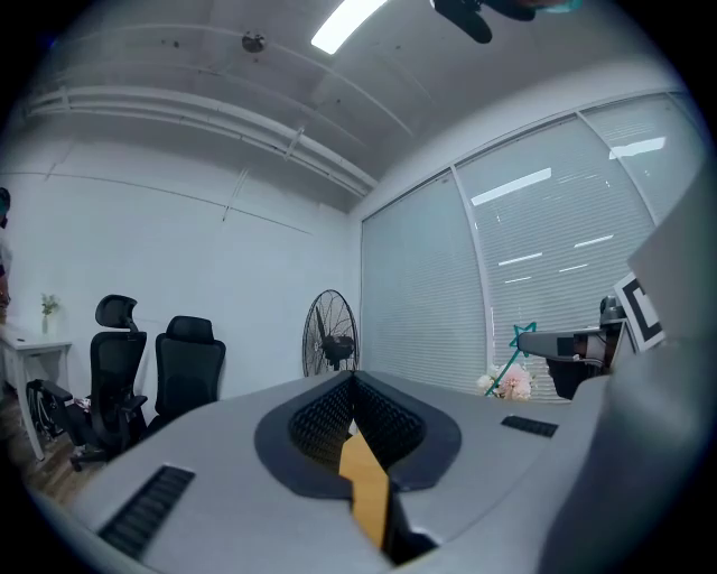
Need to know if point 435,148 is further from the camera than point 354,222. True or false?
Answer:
False.
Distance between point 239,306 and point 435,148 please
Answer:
Between point 239,306 and point 435,148, the distance is 228 cm.
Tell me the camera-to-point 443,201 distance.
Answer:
In this image, the depth of point 443,201 is roughly 118 cm.
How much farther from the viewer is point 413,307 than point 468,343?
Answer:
The difference in camera distance, point 413,307 minus point 468,343, is 36 cm.
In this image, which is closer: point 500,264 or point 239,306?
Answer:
Comparing how far point 500,264 and point 239,306 are from the camera, the nearer is point 500,264.
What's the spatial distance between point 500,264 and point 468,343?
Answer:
Point 500,264 and point 468,343 are 51 cm apart.
